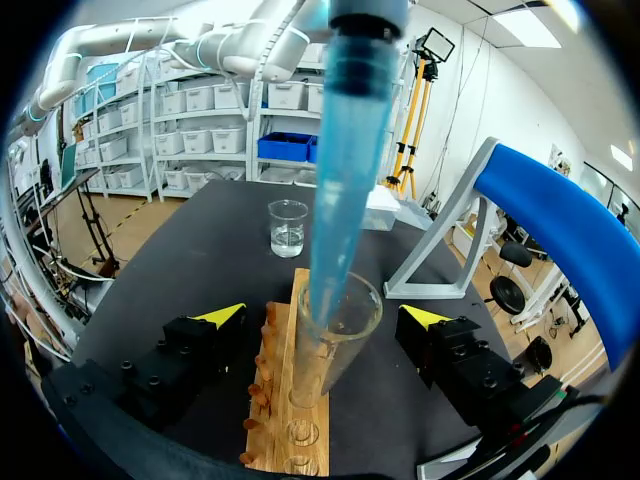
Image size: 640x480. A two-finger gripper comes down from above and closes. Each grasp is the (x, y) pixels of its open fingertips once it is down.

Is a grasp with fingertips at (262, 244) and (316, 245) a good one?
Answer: No

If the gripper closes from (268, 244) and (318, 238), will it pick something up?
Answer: No

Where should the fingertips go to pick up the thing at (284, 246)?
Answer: [[262, 223], [312, 226]]

